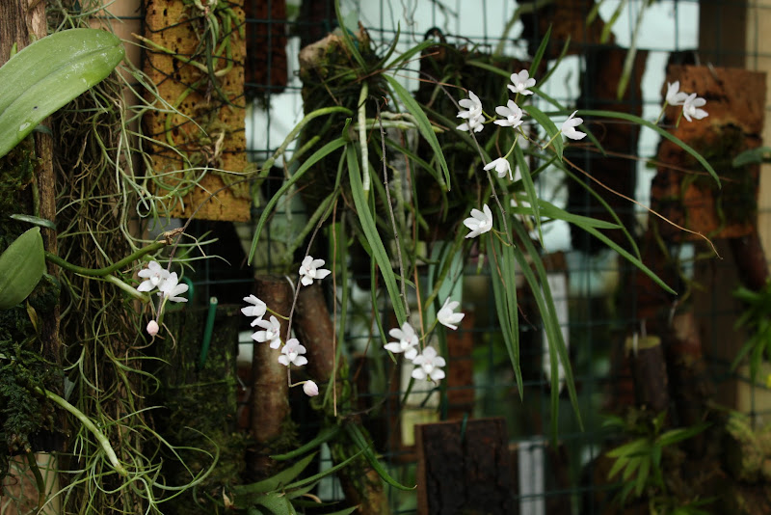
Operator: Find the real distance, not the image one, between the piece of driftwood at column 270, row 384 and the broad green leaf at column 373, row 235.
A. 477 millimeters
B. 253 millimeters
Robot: B. 253 millimeters
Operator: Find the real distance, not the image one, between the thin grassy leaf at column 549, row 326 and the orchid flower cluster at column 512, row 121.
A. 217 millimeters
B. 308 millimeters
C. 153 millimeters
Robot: A. 217 millimeters
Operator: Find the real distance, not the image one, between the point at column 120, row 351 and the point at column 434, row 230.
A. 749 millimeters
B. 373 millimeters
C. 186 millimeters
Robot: B. 373 millimeters
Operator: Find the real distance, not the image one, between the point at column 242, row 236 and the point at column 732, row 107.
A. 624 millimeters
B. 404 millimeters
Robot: A. 624 millimeters
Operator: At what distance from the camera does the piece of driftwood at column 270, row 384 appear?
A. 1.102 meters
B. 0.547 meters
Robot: A. 1.102 meters
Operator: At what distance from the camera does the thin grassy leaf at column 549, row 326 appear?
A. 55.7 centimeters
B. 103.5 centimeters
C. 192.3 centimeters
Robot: B. 103.5 centimeters
